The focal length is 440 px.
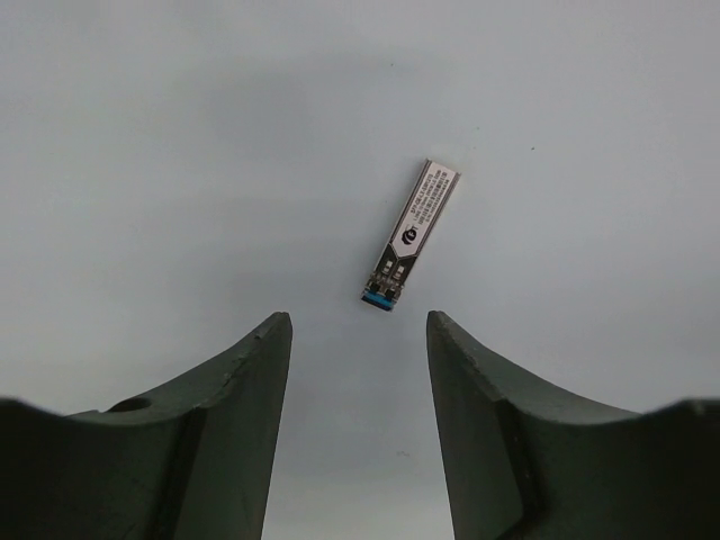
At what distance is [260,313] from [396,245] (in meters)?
0.064

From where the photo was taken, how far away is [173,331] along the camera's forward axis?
0.629 ft

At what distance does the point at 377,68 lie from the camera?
143 millimetres

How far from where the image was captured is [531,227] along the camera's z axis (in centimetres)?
15.6

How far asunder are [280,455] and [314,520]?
47 mm

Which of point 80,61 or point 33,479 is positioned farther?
point 80,61

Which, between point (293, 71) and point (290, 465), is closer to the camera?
point (293, 71)

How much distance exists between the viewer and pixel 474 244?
0.160 meters

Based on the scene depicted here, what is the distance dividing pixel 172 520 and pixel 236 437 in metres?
0.024

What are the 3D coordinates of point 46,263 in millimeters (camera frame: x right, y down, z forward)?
(-137, -4, 188)

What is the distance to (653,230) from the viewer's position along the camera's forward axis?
151 mm

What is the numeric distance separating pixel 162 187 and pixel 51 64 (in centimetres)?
5.6

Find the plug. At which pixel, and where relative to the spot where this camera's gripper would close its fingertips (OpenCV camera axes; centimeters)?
(411, 234), offset (1.9, -3.2, 1.1)

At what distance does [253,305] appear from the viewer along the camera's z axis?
0.181 meters

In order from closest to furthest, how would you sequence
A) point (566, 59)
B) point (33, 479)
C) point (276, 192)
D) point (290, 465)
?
1. point (33, 479)
2. point (566, 59)
3. point (276, 192)
4. point (290, 465)

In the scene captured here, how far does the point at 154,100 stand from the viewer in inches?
6.12

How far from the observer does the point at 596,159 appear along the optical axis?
5.71 inches

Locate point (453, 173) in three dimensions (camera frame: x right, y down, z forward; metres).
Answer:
(0.031, -0.034, 0.152)
